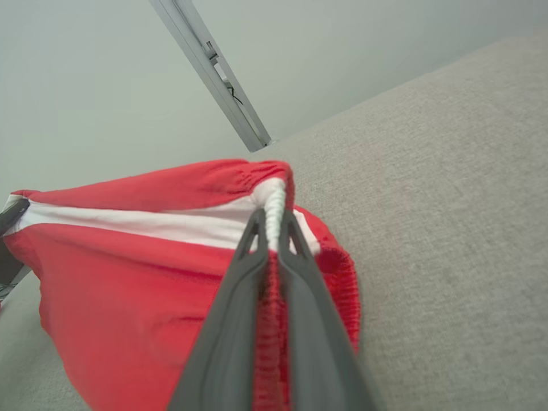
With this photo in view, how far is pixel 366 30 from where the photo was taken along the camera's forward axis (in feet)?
1.78

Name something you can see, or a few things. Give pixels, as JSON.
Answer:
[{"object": "gathered garment", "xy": [140, 274]}]

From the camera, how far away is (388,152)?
229 mm

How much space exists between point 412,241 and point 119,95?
2.333 feet

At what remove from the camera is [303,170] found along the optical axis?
274mm

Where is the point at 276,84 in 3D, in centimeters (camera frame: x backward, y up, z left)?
(-61.9, 27.2, -0.5)

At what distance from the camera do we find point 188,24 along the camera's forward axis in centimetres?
55.4

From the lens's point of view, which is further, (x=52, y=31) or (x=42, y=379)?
(x=52, y=31)

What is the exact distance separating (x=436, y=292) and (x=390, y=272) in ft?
0.08

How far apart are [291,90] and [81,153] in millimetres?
579

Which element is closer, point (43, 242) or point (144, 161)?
point (43, 242)

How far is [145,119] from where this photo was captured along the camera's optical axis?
671 millimetres

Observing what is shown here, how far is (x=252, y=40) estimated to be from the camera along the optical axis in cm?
56.7

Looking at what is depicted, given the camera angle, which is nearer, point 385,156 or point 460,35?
point 385,156

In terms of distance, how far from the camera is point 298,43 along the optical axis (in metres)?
0.56

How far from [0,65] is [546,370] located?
3.207ft

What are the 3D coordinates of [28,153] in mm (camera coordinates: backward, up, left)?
(-748, 143, 678)

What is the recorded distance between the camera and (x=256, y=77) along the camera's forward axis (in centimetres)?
61.2
